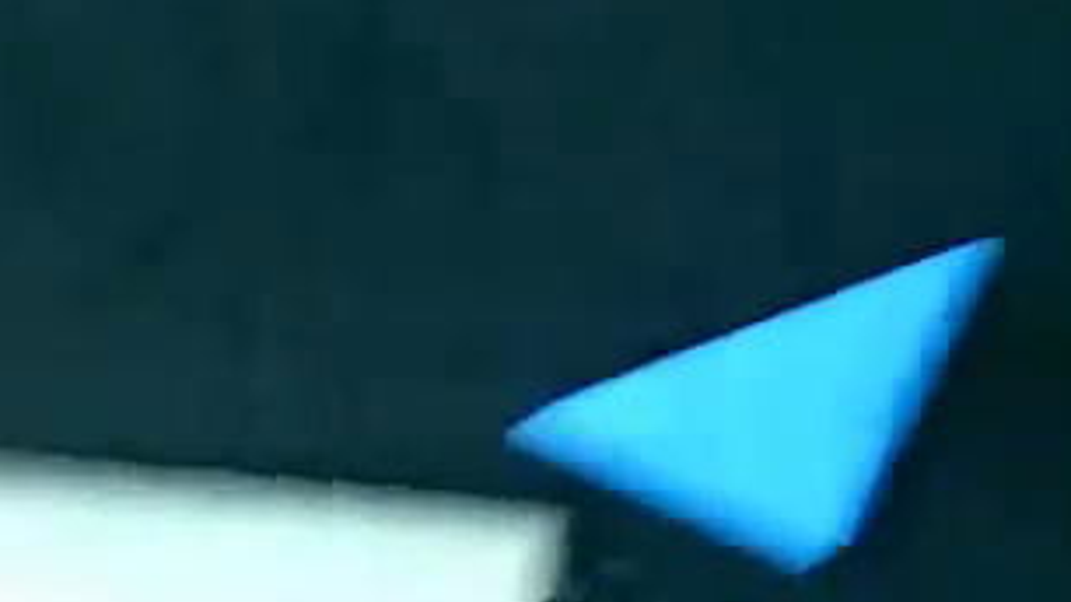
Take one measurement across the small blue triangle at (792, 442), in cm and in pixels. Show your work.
Physical size ≈ 2.6 cm
Edges: (749, 327), (835, 556)
Size in pixels = √((835 - 749)² + (556 - 327)²) = 245 px
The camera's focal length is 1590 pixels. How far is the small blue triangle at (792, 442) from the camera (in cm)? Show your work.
Depth = focal length × physical size / size in pixels = 1590 × 2.6 / 245 = 16.9 cm
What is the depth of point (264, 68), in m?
0.168
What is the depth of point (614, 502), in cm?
16.9
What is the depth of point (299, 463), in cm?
17.3
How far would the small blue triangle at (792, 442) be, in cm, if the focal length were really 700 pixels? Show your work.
Depth = focal length × physical size / size in pixels = 700 × 2.6 / 245 = 7.4 cm
